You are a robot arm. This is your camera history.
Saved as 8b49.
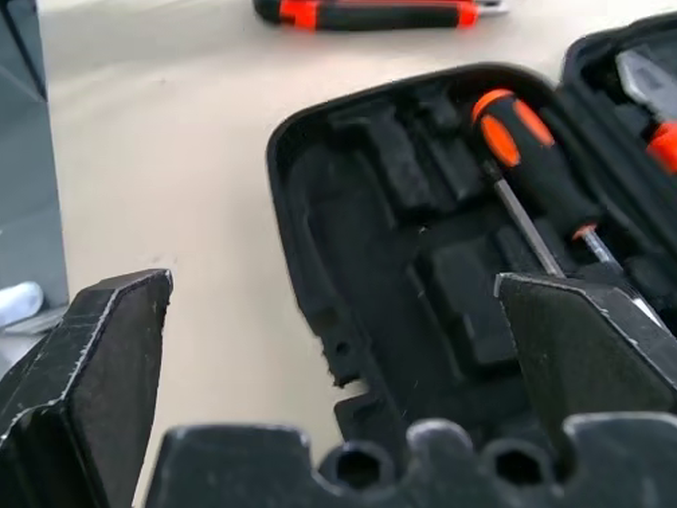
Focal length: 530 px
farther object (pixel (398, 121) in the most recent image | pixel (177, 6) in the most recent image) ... pixel (177, 6) in the most recent image
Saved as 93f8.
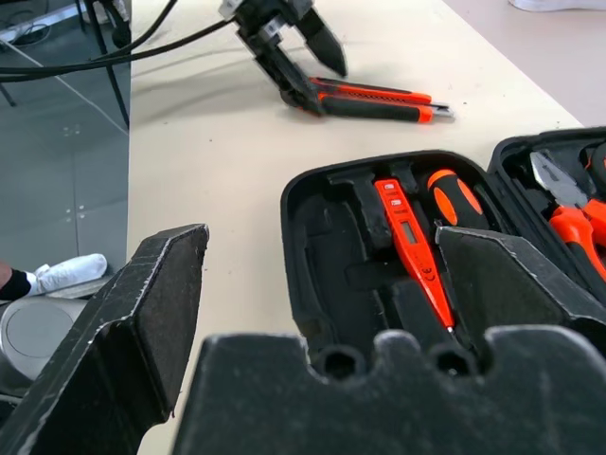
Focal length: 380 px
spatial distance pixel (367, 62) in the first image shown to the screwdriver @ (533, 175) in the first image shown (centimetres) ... 12
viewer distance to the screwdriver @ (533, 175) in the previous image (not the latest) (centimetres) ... 23
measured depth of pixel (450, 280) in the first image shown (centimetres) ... 20
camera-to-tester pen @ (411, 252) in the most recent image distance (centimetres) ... 21
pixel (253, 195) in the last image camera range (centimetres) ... 27
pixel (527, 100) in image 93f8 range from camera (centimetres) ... 33
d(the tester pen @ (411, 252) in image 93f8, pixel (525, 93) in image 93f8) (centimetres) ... 23
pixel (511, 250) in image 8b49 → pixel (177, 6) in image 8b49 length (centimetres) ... 27
